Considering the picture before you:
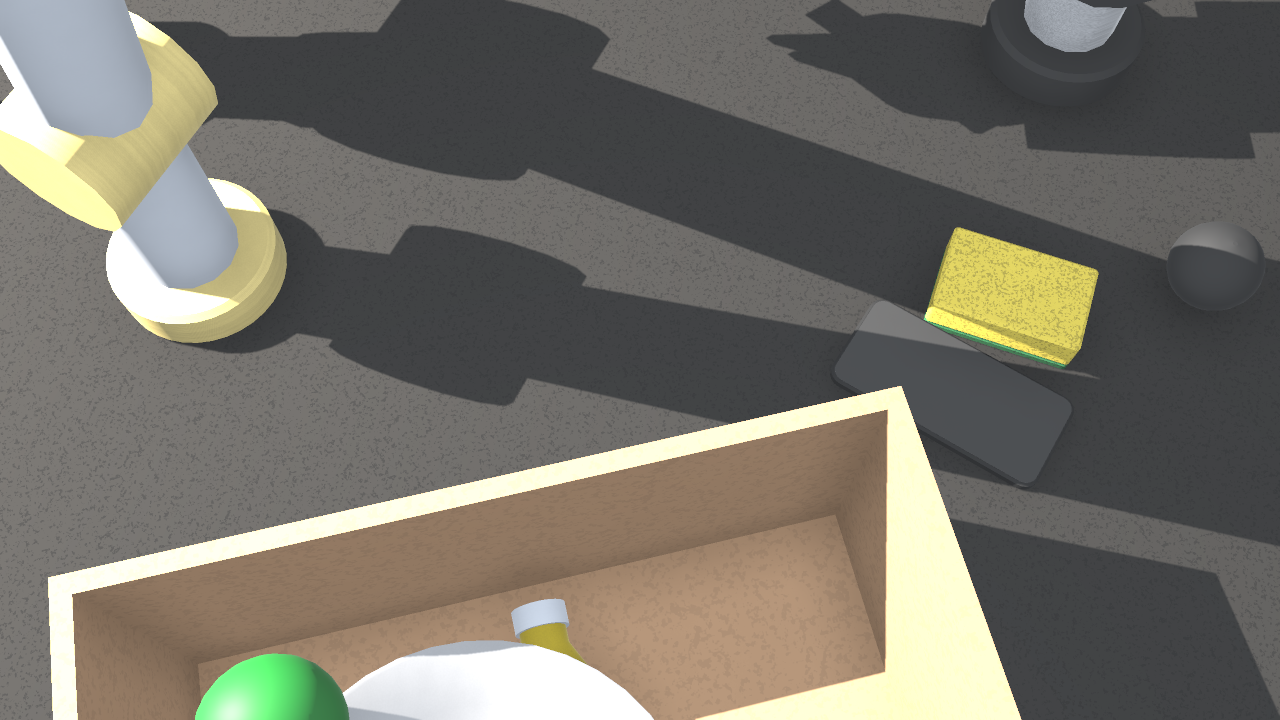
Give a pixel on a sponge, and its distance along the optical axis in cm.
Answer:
[1012,298], 75.0 cm

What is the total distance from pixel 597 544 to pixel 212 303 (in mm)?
290

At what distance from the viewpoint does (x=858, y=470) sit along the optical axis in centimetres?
64.6

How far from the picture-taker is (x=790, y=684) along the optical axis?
26.74 inches

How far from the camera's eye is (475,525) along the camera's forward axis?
579 mm

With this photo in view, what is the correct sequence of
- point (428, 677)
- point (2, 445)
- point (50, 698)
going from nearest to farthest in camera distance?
point (428, 677) < point (50, 698) < point (2, 445)

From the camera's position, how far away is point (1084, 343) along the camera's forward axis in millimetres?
771

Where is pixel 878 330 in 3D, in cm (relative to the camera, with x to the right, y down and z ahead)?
(15.2, -1.9, 76.6)

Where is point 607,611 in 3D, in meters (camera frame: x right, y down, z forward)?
(-0.019, 0.146, 0.696)

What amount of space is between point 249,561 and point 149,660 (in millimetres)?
111

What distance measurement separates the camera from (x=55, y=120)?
58.2 centimetres

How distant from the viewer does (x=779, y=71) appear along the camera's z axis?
861 mm

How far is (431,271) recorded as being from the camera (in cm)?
79.3

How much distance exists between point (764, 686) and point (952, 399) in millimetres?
214

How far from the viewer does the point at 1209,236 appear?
0.744m

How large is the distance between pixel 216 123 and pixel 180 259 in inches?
6.47

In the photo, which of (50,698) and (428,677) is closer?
(428,677)

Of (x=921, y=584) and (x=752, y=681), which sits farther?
(x=752, y=681)
